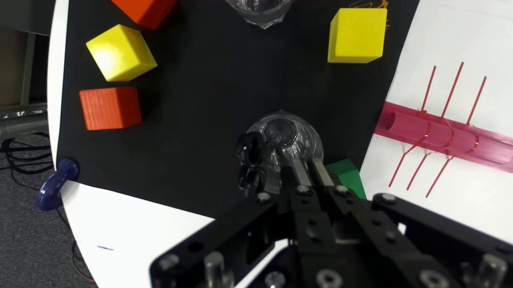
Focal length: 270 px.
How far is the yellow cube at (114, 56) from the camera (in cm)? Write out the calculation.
Physical size ≈ 6.4 cm
Opposite edges: (98, 66), (144, 41)
Size in pixels = √((144 − 98)² + (66 − 41)²) = 52 px
Depth = focal length × physical size ÷ size in pixels = 270 × 6.4 ÷ 52 = 33.2 cm
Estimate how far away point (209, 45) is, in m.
0.36
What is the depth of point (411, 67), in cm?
34.5
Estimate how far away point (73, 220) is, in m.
0.44
